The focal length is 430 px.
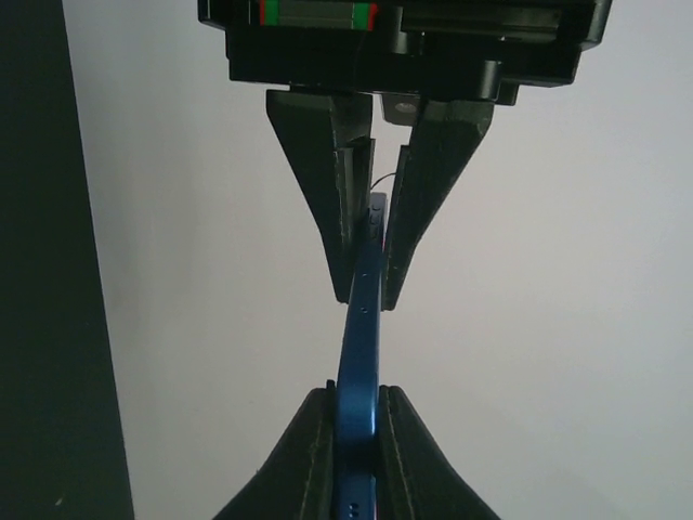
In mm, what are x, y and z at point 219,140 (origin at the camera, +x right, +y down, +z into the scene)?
(-162, -160, 558)

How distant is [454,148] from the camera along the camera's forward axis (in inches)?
4.48

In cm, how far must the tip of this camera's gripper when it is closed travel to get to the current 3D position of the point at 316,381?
51.8

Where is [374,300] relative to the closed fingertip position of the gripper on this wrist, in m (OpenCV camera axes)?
(0.006, -0.023, 0.018)

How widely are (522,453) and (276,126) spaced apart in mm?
631

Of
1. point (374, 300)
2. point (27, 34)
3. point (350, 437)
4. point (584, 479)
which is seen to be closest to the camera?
point (350, 437)

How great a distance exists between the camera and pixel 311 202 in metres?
0.13

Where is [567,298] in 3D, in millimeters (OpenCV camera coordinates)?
(305, 50, 568)

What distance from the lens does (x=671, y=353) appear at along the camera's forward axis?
580 mm

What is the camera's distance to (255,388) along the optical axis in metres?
0.59

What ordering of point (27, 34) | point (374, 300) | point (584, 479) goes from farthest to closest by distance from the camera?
point (584, 479) > point (27, 34) > point (374, 300)

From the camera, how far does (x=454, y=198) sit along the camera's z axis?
1.804 ft

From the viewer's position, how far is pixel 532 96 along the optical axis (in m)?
0.53

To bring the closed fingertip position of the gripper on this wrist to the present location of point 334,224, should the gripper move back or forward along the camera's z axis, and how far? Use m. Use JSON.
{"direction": "forward", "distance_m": 0.042}

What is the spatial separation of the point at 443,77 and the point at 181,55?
0.55 metres

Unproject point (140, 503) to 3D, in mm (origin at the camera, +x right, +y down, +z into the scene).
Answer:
(-292, 350, 606)

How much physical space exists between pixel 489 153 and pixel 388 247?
0.46m

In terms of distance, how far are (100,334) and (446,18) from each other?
59.1cm

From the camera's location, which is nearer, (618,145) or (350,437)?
(350,437)

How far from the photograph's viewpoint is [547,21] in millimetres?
100

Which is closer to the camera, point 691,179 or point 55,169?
point 55,169

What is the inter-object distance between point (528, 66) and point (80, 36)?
624mm

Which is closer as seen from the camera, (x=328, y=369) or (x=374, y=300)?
(x=374, y=300)

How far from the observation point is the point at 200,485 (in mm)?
606

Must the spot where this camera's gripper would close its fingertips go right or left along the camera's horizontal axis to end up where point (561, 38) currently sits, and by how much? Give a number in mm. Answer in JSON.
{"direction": "right", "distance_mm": 50}

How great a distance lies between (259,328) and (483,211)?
1.113 ft

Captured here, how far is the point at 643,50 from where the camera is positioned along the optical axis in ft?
1.73
